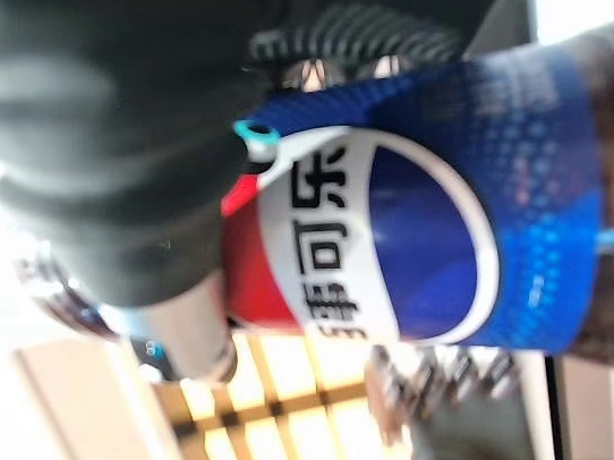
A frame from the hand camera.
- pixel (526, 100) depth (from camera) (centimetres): 6.9
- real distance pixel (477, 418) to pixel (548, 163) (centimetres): 22.0
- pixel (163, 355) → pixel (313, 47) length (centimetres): 7.6
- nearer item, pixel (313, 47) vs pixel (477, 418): pixel (313, 47)
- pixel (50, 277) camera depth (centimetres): 10.1
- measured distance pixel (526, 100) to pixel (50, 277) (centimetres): 12.5
